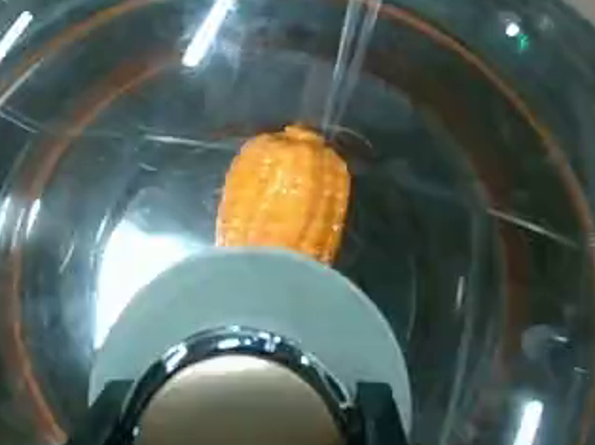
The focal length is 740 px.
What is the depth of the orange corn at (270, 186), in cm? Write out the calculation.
Actual span ≈ 4.7 cm
Edge pixels: (224, 178), (351, 201)
Apparent span = √((351 − 224)² + (201 − 178)²) = 129 px
Distance from the camera = focal length × actual span ÷ apparent span = 740 × 4.7 ÷ 129 = 27.0 cm
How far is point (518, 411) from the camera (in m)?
0.248
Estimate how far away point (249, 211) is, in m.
0.263
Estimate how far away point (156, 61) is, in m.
0.245
